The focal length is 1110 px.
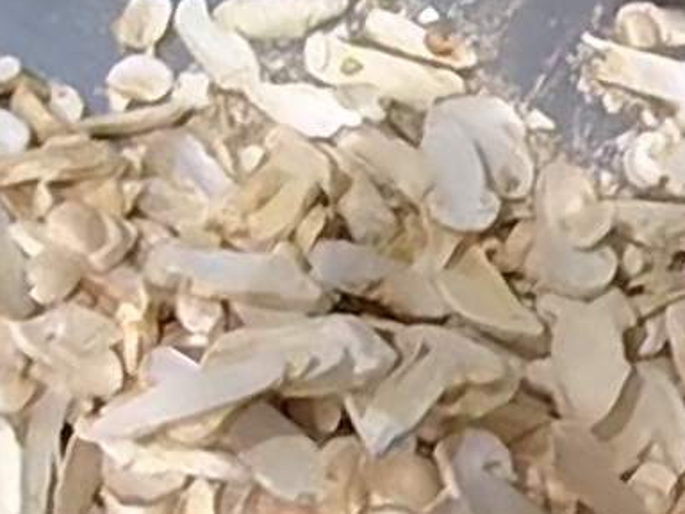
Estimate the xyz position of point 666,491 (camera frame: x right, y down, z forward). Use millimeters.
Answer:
(87, 63, 302)

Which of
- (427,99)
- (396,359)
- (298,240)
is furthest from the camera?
(427,99)

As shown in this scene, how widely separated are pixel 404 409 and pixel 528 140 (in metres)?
0.120

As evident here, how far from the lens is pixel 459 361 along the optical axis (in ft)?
0.935

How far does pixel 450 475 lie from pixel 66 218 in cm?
12.1

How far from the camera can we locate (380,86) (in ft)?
1.165

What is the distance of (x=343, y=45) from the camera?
35.9 centimetres

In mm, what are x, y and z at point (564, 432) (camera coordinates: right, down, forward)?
(60, 48, 302)

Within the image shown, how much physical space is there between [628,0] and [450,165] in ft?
0.299

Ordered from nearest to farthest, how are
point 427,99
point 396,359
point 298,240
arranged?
point 396,359, point 298,240, point 427,99

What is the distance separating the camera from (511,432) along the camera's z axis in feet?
0.977

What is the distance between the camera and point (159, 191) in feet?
1.077

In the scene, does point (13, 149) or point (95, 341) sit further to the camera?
point (13, 149)

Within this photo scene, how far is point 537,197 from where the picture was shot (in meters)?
0.336

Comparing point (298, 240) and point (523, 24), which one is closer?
point (298, 240)

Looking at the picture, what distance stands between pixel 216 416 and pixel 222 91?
0.413 ft

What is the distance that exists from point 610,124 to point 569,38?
0.033m

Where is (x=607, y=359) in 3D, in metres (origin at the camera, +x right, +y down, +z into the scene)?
(0.073, 0.028, 0.309)

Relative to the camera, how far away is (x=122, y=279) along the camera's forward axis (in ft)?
0.990

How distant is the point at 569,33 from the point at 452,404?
0.150 m

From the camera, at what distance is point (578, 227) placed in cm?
32.7

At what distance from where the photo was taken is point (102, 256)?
0.297 meters

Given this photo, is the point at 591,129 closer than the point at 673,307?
No
